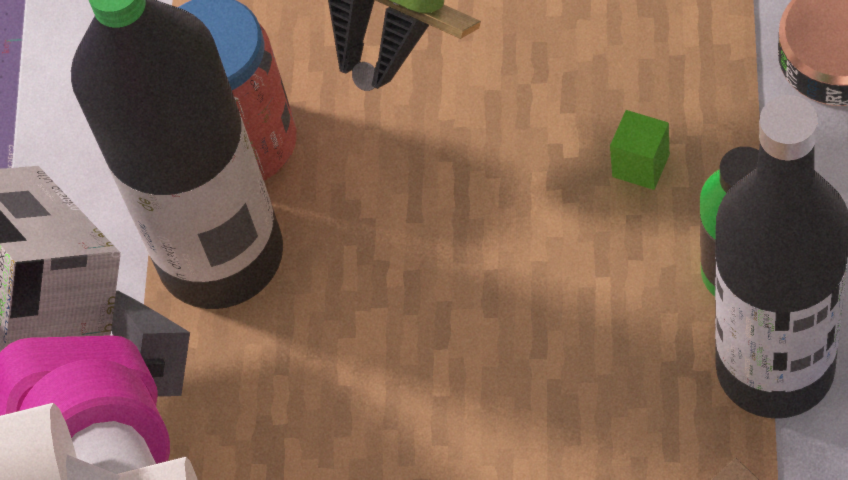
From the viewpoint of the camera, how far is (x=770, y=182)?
4.029ft

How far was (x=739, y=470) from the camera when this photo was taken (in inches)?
55.04

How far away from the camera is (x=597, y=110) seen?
1562 millimetres

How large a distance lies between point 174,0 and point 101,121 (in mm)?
339

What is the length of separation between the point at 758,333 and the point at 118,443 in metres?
0.393

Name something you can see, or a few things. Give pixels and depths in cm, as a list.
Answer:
- bottle [780, 271]: 127.1 cm
- coin [363, 75]: 147.6 cm

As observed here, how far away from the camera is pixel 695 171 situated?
1.530 meters

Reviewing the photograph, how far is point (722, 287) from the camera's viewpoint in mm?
1330

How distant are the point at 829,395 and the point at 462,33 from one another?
1.074 ft

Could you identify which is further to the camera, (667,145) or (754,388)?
(667,145)

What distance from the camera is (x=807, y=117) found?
46.97 inches

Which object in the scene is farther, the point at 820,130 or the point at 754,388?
the point at 820,130

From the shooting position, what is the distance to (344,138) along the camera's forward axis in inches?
61.97

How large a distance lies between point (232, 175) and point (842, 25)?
17.08 inches

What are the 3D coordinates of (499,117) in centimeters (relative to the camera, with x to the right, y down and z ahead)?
(5.2, -8.4, 156.8)

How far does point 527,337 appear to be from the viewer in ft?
4.874

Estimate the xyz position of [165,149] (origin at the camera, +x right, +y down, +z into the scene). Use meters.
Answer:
(-0.152, -0.053, 1.341)
